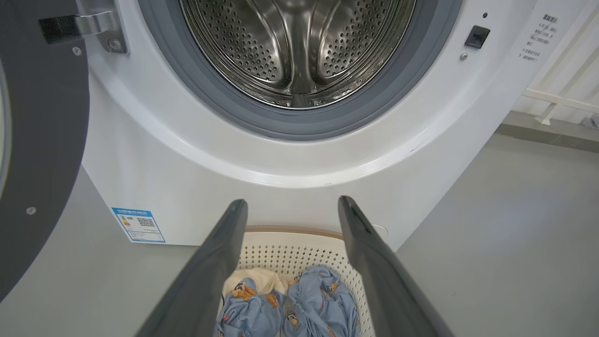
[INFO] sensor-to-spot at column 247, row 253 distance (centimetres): 41.7
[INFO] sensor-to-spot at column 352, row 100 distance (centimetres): 31.0
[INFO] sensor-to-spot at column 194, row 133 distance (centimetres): 31.2
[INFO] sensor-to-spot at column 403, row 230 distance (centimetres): 46.5
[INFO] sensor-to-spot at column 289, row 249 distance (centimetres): 42.7
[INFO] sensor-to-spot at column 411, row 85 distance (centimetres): 28.3
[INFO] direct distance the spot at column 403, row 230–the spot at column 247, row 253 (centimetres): 31.2
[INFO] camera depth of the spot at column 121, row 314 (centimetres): 37.6
